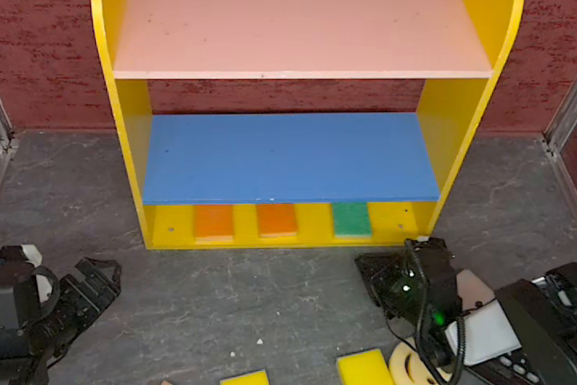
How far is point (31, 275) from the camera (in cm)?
62.9
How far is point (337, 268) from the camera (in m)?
1.038
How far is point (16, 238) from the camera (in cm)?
106.4
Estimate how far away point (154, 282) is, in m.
1.017
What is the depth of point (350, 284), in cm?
101.4
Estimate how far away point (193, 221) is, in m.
1.077
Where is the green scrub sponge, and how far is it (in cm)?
(350, 219), 107.6 cm
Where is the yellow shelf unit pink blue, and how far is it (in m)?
(206, 182), 0.936 m
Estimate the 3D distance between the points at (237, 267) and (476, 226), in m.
0.462
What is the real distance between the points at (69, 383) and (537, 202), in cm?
92.1
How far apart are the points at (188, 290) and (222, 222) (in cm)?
14.7
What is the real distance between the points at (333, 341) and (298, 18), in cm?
51.1
